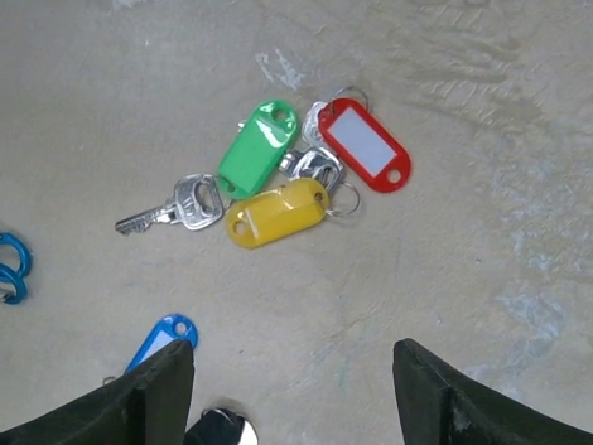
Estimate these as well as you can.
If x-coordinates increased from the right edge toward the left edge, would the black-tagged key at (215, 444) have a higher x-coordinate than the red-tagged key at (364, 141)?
yes
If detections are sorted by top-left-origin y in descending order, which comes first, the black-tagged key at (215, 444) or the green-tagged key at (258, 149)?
the black-tagged key
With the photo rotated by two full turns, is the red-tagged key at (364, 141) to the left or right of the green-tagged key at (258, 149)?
right
